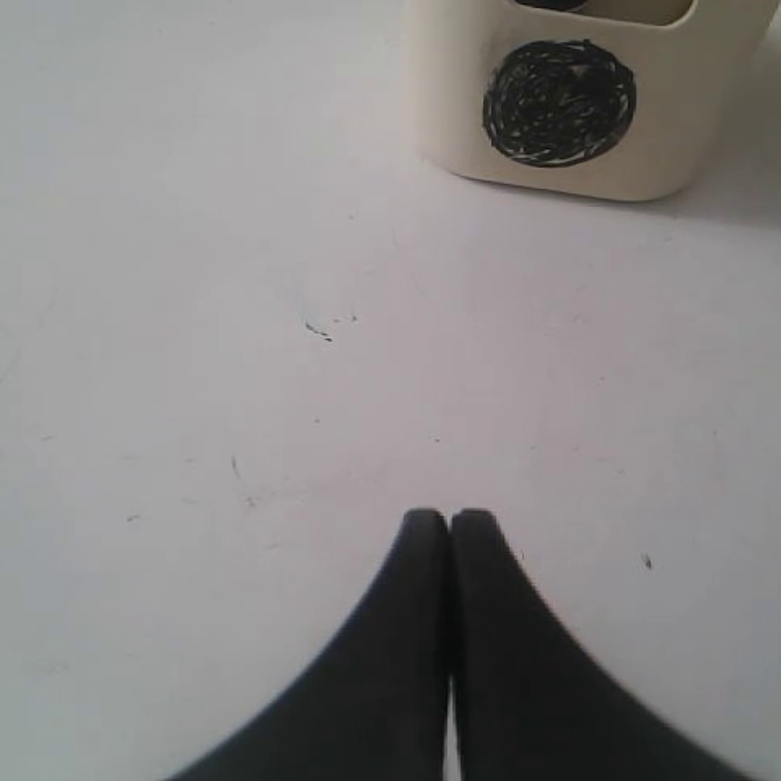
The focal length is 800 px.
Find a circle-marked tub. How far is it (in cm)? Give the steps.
Position in the image: (684, 132)
Edges: (412, 101), (724, 101)
Apparent span = 724 - 412 = 312 px
True span: about 11.0 cm
Depth = focal length * true span / apparent span = 800 * 11.0 / 312 = 28.2 cm
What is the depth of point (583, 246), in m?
0.301
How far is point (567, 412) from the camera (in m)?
0.250
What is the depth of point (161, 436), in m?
0.237
